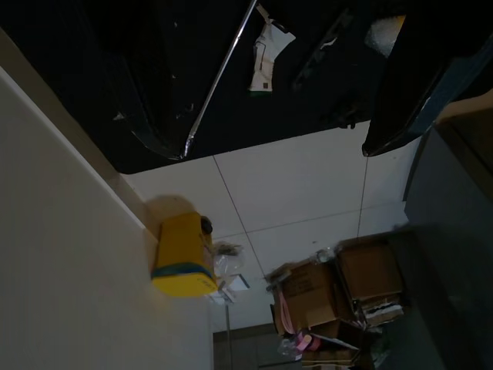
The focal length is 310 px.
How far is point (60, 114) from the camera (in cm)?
72.8
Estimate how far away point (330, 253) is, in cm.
138.5
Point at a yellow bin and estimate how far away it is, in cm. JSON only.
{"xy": [183, 270], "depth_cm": 94.8}
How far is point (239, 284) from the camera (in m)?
1.553
